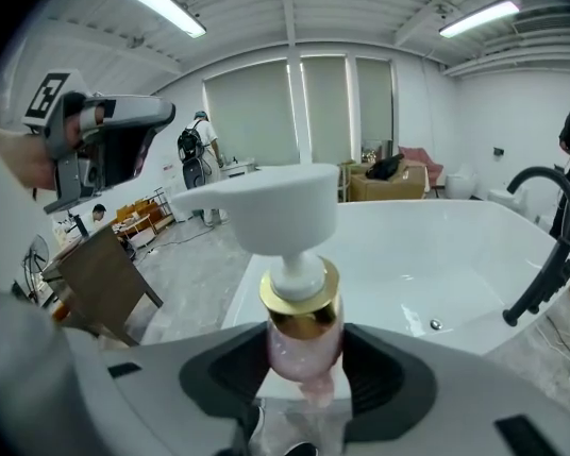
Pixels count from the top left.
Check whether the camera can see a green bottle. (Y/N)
N
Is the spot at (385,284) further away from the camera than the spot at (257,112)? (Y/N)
N
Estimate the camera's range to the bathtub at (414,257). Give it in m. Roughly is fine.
Approximately 0.6m.
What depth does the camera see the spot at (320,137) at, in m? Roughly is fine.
It's about 2.8m away.
